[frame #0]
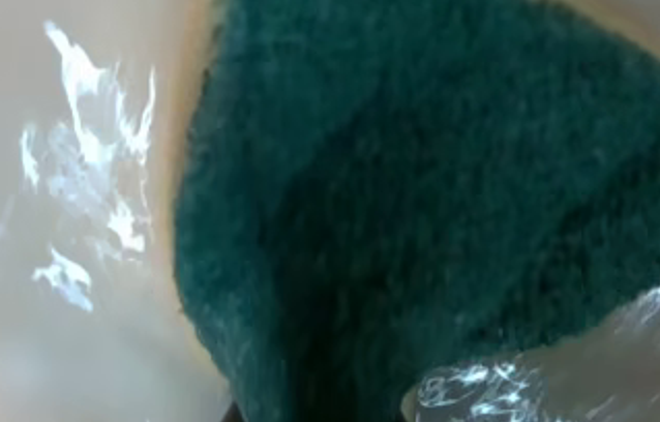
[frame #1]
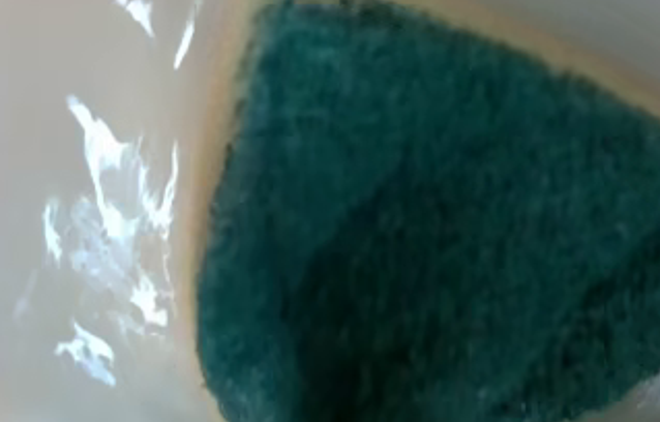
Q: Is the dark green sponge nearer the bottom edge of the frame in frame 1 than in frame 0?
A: yes
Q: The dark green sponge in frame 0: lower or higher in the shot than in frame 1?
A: higher
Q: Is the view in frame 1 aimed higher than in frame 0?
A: yes
